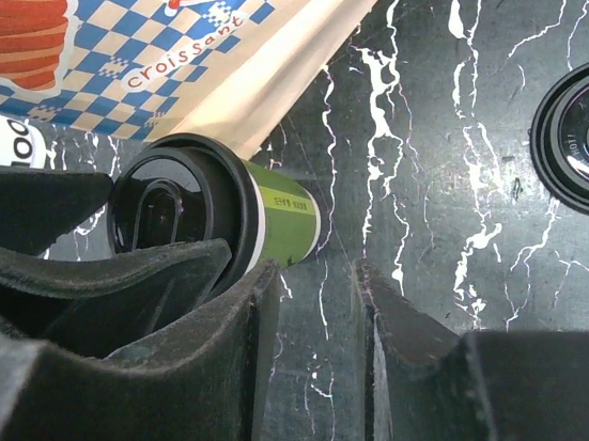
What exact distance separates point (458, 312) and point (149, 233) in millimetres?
185

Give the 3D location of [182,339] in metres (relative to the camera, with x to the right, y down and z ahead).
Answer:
(-0.020, 0.021, 0.084)

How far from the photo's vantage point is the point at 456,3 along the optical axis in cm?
28.3

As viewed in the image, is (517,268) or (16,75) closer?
(16,75)

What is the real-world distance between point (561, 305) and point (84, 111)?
27.2cm

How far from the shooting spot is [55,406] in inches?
1.67

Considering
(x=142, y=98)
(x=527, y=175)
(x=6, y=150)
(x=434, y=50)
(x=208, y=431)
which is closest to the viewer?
(x=208, y=431)

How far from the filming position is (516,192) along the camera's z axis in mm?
265

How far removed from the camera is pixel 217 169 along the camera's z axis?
21.7cm

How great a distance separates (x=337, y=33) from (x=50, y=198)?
0.203 m

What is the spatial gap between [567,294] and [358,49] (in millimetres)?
205

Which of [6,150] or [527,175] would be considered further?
[6,150]

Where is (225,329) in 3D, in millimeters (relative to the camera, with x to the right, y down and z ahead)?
(-13, 21, 90)

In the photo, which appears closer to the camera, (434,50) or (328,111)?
(434,50)

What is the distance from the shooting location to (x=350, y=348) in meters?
0.312

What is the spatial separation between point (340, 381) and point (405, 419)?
0.901ft

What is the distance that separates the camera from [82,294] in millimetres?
132

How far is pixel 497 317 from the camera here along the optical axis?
26.9cm

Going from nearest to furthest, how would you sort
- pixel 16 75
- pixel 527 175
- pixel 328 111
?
pixel 16 75 → pixel 527 175 → pixel 328 111

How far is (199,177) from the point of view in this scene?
0.214m

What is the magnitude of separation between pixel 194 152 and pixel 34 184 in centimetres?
6.8

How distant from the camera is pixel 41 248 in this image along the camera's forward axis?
0.227m

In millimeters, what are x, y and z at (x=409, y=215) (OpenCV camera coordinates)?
(75, -4, 295)
